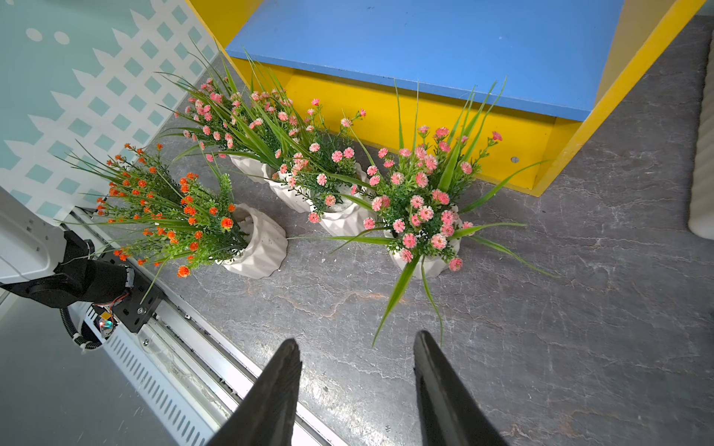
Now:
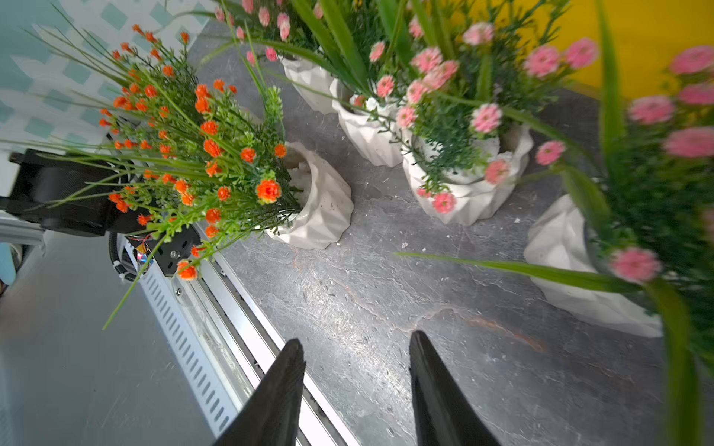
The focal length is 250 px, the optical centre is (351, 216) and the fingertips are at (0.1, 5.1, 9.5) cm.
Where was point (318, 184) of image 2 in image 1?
[258, 227]
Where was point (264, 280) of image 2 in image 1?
[224, 311]
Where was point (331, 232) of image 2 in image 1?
[272, 260]
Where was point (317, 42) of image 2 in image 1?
[249, 149]
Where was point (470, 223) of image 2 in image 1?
[356, 235]
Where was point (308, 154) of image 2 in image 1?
[250, 210]
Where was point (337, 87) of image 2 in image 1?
[266, 167]
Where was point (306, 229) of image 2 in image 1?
[253, 258]
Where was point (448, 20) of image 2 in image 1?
[308, 138]
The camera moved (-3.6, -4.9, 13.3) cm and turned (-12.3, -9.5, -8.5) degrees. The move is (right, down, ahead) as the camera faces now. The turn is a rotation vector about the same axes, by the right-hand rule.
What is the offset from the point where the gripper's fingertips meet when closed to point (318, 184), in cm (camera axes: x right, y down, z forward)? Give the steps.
In image 1: (258, 227)
Lens distortion: small, but non-square pixels can throw off triangulation
Depth ≈ 21.8 cm
Right of the camera ≈ -2.8 cm
Down from the camera ≈ -2.6 cm
From the fingertips = (right, down, depth) - fingertips = (-2.8, -2.6, 21.8) - (0.1, 5.1, 9.5) = (-2.9, -7.7, 12.3) cm
Between the fingers? no
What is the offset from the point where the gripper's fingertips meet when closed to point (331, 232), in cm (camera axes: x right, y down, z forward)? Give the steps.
In image 1: (272, 260)
Lens distortion: small, but non-square pixels can throw off triangulation
Depth ≈ 25.4 cm
Right of the camera = (x - centre x) × depth / focal length = (331 - 351) × 25.4 / 250 = -2.0 cm
Down from the camera = (y - centre y) × depth / focal length = (232 - 216) × 25.4 / 250 = 1.6 cm
From the fingertips = (right, down, depth) - fingertips = (-2.0, 1.6, 25.4) - (0.1, 5.1, 9.5) = (-2.1, -3.5, 15.9) cm
Between the fingers? no
